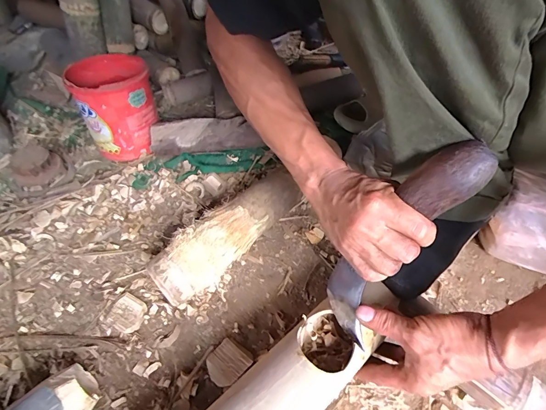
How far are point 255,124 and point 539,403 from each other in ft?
1.294

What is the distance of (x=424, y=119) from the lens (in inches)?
9.61

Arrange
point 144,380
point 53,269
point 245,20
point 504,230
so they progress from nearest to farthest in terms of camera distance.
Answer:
point 245,20 → point 144,380 → point 504,230 → point 53,269

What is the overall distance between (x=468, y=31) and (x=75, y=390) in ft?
1.492

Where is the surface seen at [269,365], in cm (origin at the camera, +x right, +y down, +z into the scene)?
(-0.4, 16.0, 33.5)

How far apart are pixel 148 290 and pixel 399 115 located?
395mm

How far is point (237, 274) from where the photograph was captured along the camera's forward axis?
0.489 meters

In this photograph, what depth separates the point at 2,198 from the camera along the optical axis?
0.579 meters

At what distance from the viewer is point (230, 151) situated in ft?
2.098

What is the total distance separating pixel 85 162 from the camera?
2.112ft

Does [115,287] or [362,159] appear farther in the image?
[362,159]

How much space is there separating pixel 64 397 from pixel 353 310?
309 mm

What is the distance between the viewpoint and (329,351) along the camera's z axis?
15.24 inches

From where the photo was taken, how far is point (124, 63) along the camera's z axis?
67.1cm

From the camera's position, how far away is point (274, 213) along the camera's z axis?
50.2 cm

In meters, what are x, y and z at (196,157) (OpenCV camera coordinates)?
(-0.143, -0.089, 0.629)

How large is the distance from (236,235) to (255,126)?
6.13 inches

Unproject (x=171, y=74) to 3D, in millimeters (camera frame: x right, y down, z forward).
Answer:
(-256, -328, 840)

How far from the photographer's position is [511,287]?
1.509ft

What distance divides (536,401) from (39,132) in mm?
914

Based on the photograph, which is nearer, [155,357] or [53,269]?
[155,357]

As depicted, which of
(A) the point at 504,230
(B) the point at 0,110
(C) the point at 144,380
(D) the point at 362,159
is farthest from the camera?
(B) the point at 0,110

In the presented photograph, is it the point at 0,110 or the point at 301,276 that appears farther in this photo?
the point at 0,110
